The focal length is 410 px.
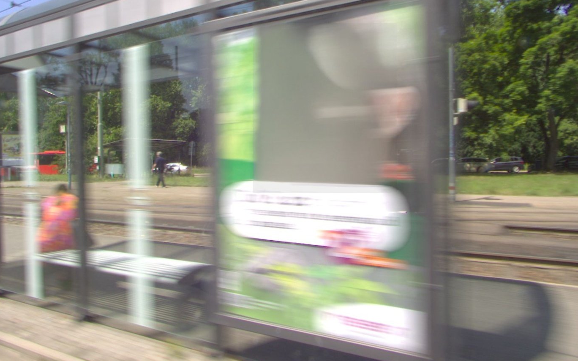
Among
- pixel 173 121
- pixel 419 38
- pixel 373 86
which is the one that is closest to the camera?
pixel 419 38

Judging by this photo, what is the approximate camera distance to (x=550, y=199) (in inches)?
537

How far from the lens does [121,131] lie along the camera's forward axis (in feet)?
195

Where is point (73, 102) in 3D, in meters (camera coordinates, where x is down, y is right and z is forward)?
(-0.60, -1.73, 3.19)

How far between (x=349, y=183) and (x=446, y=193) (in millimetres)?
477

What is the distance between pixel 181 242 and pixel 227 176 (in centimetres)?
607

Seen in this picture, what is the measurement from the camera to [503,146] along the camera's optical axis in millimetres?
27580

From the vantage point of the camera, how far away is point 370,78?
2.18m

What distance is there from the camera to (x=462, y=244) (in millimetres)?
7264

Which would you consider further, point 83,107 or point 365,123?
point 83,107

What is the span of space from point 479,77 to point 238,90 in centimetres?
3411

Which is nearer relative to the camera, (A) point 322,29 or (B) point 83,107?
(A) point 322,29

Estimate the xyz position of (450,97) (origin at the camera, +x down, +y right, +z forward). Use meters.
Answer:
(-0.45, 0.89, 2.36)

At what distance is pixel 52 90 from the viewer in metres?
5.86

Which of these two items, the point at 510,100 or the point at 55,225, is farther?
the point at 510,100

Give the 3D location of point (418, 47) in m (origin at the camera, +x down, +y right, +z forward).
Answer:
(-0.61, 0.62, 2.02)

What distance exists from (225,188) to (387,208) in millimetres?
987

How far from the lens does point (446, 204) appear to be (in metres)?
2.05

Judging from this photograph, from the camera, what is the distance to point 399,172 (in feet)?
6.95

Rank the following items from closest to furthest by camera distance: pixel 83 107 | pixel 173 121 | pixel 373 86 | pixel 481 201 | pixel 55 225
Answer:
pixel 373 86 → pixel 83 107 → pixel 55 225 → pixel 481 201 → pixel 173 121

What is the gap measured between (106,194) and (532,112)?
27.8 m

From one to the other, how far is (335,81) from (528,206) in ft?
39.3

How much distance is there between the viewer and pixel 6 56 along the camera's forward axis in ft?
12.0
